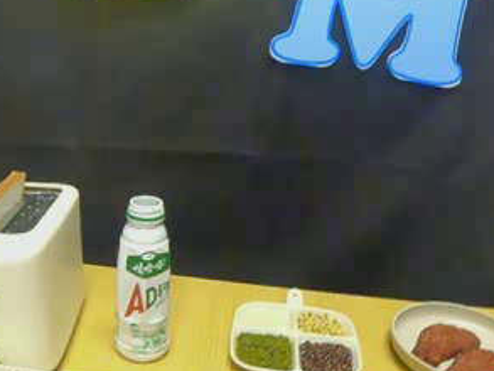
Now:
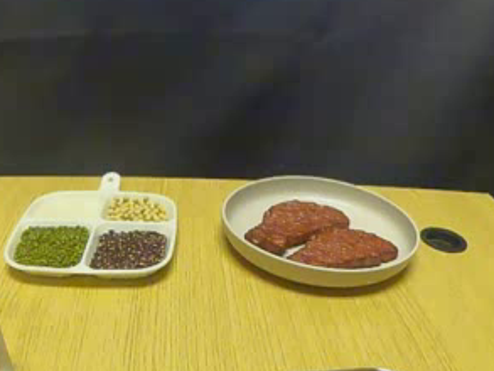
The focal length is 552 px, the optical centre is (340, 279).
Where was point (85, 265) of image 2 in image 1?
[297, 369]
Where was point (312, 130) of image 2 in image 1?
[437, 251]
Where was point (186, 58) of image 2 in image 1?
[341, 184]
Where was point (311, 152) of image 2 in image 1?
[436, 273]
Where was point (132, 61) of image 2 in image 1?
[296, 182]
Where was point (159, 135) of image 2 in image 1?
[310, 249]
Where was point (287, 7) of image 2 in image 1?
[427, 145]
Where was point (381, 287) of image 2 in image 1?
out of view
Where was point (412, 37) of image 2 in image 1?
out of view
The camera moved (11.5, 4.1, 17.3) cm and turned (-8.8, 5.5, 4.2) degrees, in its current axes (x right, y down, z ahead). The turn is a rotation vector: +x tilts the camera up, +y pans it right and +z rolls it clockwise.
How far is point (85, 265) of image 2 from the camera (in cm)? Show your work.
Match in image 1: (297, 369)
Lens distortion: too large to triangulate
Depth ~ 44.6 cm
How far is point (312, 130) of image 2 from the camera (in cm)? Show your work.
Match in image 1: (437, 251)
Lens distortion: too large to triangulate
Depth ~ 83.6 cm
